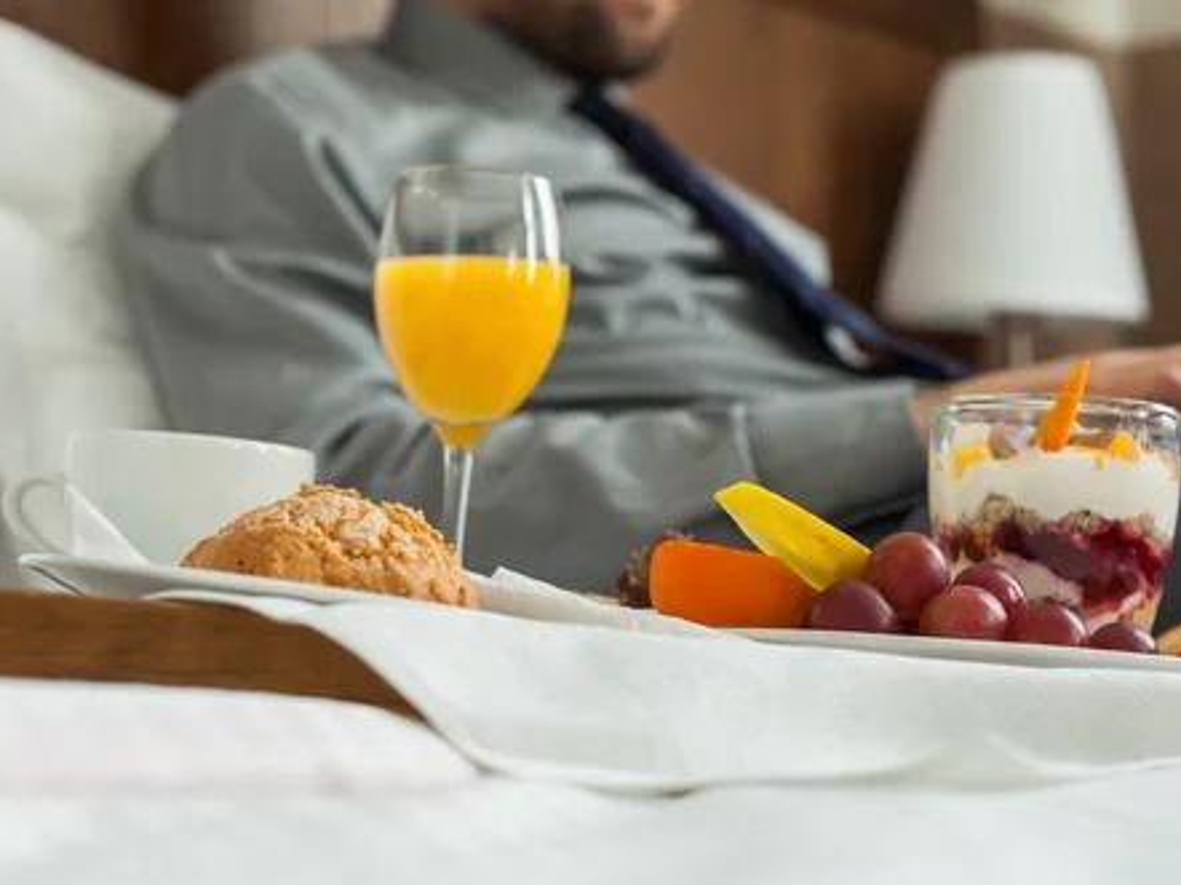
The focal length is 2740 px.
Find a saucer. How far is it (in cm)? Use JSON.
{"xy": [177, 581], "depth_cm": 82.4}
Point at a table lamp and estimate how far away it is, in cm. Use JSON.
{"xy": [1016, 207], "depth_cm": 270.7}
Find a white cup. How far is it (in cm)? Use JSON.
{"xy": [150, 493], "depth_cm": 114.6}
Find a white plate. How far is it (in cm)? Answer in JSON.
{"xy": [1014, 653], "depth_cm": 88.2}
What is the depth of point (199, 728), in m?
0.68
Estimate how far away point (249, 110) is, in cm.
170.1
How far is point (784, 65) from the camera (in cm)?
282.7
